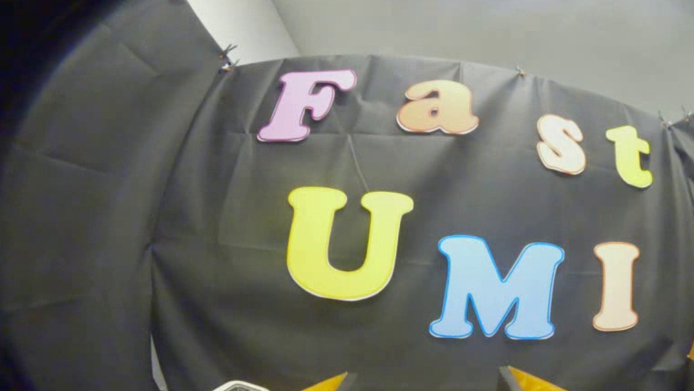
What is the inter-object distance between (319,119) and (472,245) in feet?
1.915

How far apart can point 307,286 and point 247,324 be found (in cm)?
23.7

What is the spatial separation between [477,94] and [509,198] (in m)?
0.367

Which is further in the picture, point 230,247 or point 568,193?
point 230,247

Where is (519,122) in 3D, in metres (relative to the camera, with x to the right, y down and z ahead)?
(0.460, -0.255, 0.695)

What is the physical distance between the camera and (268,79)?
3.026 feet

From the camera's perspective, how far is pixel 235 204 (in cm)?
82.6

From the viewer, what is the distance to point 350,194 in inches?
29.70

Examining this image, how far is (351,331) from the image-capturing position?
2.176ft

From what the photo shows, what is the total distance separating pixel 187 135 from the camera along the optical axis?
3.060 feet

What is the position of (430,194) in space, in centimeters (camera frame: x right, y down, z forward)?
(20.7, -0.6, 70.9)

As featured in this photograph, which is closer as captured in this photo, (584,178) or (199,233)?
(584,178)

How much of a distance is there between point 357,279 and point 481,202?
1.252ft

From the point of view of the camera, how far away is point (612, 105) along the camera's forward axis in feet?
2.126

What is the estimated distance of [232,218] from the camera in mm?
815

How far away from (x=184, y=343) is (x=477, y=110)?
3.974 ft

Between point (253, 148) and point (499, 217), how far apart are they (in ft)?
2.402

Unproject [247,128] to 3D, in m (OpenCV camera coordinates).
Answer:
(-0.329, -0.251, 0.883)

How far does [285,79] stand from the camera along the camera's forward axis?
0.902 metres

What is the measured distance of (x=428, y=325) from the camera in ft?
2.024

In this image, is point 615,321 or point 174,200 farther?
point 174,200
